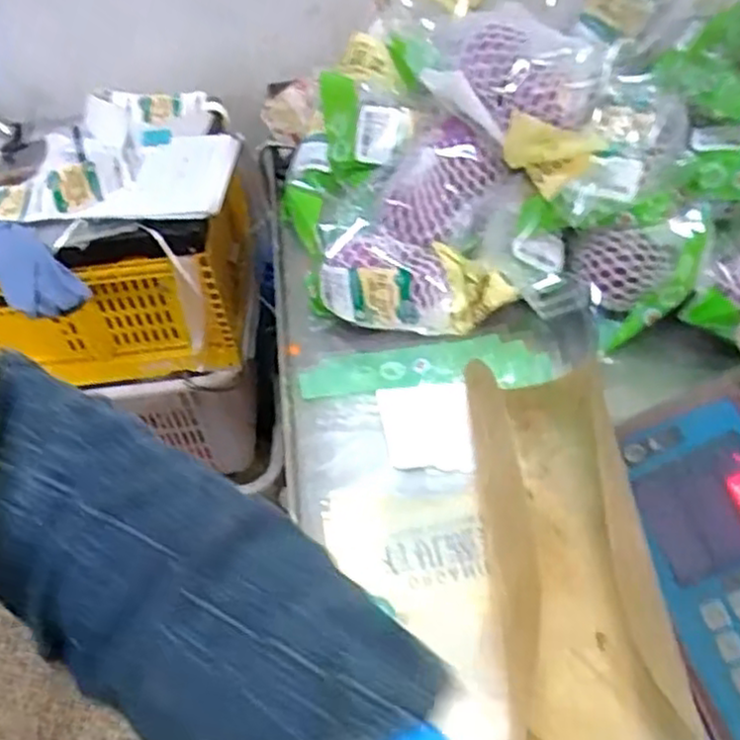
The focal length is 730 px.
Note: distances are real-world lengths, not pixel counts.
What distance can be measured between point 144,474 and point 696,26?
0.79 meters

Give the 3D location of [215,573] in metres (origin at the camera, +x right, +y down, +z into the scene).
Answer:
(-0.050, 0.066, 0.236)

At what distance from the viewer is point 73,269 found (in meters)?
1.04

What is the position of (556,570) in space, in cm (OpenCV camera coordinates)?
(14.3, 15.4, 56.1)

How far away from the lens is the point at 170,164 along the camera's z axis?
3.709 ft

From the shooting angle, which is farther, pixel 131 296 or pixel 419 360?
pixel 131 296

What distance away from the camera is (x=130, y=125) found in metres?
1.15

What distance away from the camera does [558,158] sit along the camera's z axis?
2.312ft

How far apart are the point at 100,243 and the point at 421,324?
52.0cm

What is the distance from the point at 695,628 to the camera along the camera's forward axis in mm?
493

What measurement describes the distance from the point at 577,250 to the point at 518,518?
0.36m

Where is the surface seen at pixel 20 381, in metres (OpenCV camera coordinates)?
(-0.137, 0.004, 0.286)

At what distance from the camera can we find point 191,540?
0.796ft

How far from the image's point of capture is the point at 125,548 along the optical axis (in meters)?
0.24

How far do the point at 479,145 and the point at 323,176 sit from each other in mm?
220

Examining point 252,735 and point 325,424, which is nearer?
point 252,735

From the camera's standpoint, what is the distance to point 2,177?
1.08 meters

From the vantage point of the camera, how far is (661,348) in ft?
2.37

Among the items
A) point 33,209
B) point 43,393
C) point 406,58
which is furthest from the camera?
point 33,209

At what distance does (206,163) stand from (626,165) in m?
0.65

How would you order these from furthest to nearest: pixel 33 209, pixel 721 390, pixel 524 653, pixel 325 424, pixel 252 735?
pixel 33 209, pixel 325 424, pixel 721 390, pixel 524 653, pixel 252 735

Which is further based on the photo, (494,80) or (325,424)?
(494,80)

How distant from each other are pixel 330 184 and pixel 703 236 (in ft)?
1.40
